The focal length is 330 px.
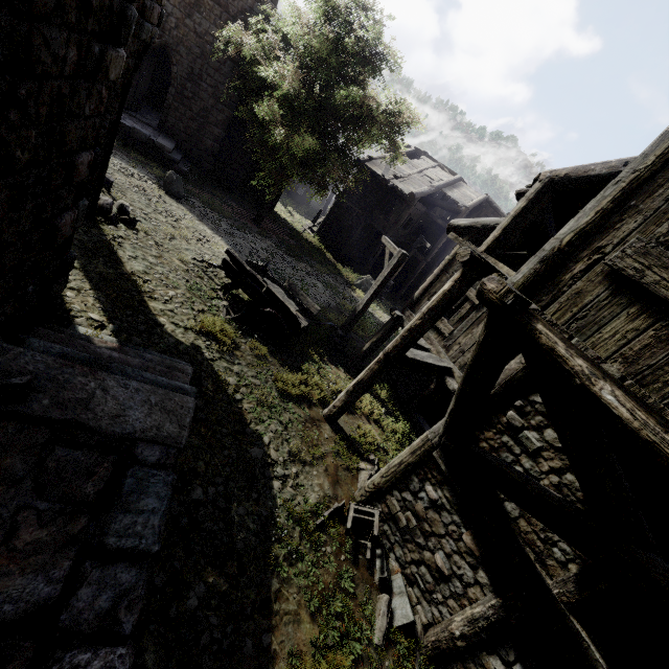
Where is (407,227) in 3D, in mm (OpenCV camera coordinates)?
(5308, -7828, 24438)

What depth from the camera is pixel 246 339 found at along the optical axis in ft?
30.8

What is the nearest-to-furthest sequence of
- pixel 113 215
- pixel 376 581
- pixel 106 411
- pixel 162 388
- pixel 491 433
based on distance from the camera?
pixel 106 411 → pixel 162 388 → pixel 491 433 → pixel 376 581 → pixel 113 215

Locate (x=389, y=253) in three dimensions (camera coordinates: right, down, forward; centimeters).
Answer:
(189, -279, 1150)

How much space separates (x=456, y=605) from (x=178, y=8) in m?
25.3

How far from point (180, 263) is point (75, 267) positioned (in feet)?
10.9

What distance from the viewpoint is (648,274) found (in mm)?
2822

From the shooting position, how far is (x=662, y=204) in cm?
293

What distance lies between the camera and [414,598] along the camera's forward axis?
19.2 feet

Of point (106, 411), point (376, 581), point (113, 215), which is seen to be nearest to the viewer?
point (106, 411)

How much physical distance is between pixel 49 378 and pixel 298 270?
14.6 metres

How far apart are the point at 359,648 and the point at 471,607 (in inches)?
72.0

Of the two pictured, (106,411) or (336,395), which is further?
(336,395)

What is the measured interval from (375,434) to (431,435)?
11.0ft

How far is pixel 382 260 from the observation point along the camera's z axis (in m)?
28.9

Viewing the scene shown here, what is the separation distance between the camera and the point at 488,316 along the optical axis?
400cm

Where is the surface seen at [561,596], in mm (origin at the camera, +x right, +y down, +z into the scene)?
(2982, 3434, 4387)

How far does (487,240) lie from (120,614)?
7.24m

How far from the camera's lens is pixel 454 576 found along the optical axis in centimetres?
549

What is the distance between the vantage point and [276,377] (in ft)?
28.4

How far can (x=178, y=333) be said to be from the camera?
7672mm

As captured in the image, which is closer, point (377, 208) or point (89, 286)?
point (89, 286)

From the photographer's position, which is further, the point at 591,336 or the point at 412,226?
the point at 412,226
